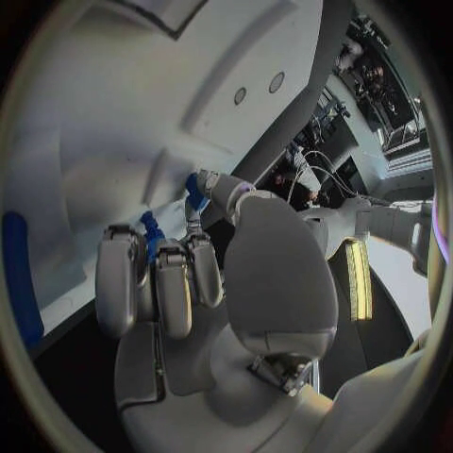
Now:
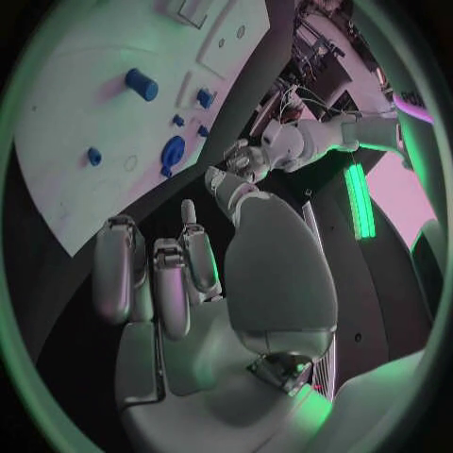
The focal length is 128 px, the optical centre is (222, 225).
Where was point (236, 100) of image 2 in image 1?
[244, 170]
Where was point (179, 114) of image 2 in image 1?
[152, 210]
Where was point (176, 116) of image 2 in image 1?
[146, 215]
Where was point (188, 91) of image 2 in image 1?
[163, 183]
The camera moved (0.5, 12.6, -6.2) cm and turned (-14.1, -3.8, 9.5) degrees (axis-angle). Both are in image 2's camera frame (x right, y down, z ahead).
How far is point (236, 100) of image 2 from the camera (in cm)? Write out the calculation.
Match in image 1: (244, 170)
Lens distortion: too large to triangulate
Depth by eye ≈ 32.6 cm
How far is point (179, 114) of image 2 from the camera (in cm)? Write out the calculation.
Match in image 1: (152, 210)
Lens distortion: too large to triangulate
Depth by eye ≈ 18.7 cm
